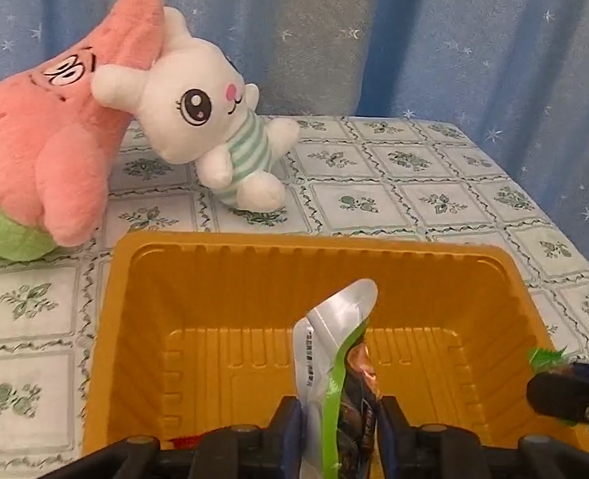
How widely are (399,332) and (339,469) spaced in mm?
224

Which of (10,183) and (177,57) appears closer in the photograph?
(10,183)

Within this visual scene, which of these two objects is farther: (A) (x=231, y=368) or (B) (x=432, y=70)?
(B) (x=432, y=70)

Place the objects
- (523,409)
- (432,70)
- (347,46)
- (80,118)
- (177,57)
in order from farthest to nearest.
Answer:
1. (432,70)
2. (347,46)
3. (177,57)
4. (80,118)
5. (523,409)

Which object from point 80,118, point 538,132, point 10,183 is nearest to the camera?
point 10,183

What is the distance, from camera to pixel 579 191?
0.771 metres

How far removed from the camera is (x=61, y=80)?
329 millimetres

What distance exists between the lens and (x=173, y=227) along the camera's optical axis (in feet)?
1.326

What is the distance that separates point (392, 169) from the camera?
0.529 metres

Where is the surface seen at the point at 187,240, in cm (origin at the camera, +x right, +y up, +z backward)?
(-6.6, 0.0, -28.8)

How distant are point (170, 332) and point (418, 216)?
272 millimetres

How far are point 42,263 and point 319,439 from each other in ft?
1.010

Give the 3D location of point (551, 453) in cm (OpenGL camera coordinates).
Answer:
(5.1, -4.2, -7.8)

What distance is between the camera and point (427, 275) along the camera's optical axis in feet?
1.041

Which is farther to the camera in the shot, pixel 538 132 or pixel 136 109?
pixel 538 132

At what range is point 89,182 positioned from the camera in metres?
0.297

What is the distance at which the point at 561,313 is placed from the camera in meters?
0.382

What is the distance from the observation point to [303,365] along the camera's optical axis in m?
0.150

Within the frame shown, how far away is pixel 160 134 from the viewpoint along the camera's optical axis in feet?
1.128

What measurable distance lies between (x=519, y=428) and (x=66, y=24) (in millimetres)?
778

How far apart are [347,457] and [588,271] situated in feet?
1.395

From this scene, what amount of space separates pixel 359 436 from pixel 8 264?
33.4cm

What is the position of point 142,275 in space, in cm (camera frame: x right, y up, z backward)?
(-9.3, -2.0, -28.0)
